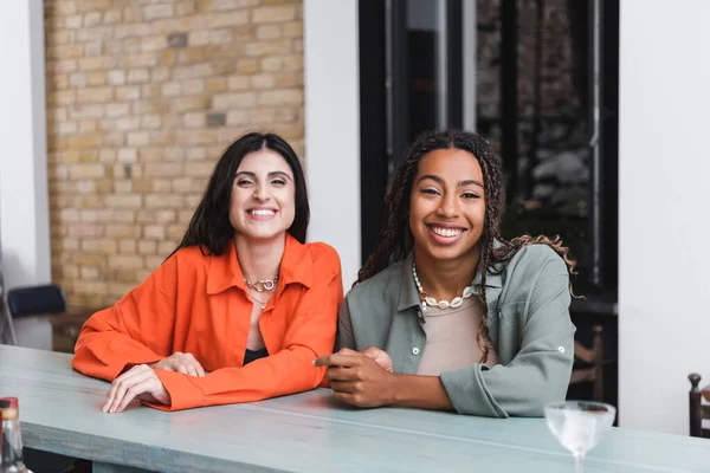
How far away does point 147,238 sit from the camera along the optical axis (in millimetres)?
5766

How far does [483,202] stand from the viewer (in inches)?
87.7

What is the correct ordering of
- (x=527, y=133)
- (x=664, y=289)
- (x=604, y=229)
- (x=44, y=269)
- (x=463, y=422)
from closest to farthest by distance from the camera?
(x=463, y=422), (x=664, y=289), (x=604, y=229), (x=44, y=269), (x=527, y=133)

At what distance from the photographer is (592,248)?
418cm

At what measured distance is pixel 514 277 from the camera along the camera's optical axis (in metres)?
2.18

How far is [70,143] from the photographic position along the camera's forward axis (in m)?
6.08

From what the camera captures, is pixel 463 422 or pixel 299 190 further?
pixel 299 190

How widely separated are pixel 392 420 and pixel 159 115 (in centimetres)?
410

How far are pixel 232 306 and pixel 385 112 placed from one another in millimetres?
2485

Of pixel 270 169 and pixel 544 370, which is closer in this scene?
pixel 544 370

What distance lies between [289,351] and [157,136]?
369 centimetres

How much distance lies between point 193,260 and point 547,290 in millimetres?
936

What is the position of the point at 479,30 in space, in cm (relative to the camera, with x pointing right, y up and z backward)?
(89, 148, -670)

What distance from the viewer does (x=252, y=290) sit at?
2.46m

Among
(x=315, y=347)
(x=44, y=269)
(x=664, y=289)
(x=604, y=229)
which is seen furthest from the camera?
(x=44, y=269)

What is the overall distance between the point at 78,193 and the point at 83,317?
1.07m

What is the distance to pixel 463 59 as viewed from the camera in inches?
187

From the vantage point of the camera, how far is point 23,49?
5562 millimetres

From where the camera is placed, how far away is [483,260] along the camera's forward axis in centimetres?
222

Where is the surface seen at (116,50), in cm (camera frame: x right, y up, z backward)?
(-147, 115, -578)

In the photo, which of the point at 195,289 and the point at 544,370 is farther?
the point at 195,289

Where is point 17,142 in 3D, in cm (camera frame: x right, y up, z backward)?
(-202, 56, -561)

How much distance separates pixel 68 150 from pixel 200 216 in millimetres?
3929
